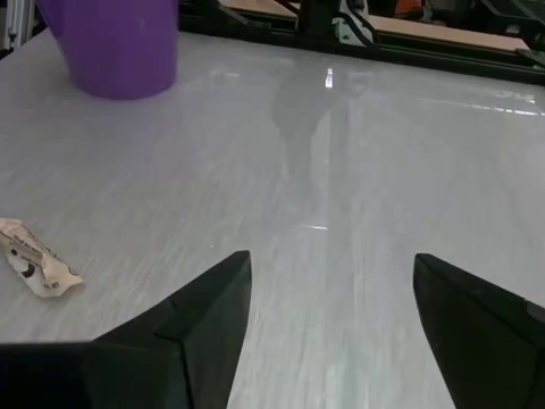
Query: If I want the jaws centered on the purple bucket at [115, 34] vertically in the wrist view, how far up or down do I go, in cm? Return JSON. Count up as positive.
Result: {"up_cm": 8.5}
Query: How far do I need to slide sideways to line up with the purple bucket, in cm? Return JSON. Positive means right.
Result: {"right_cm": -18.3}
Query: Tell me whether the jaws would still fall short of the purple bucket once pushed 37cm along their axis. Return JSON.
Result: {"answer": false}
